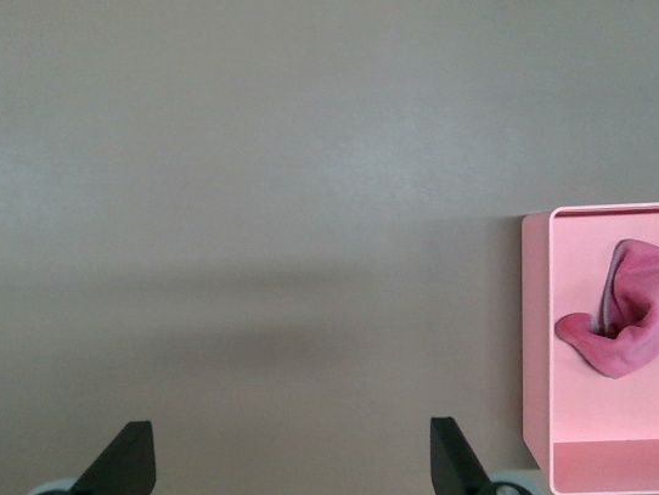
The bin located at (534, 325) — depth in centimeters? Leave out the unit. 55.4
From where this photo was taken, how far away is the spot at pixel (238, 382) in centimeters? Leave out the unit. 61.4
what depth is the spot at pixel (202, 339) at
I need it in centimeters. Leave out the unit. 61.1
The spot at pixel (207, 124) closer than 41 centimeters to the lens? Nope.
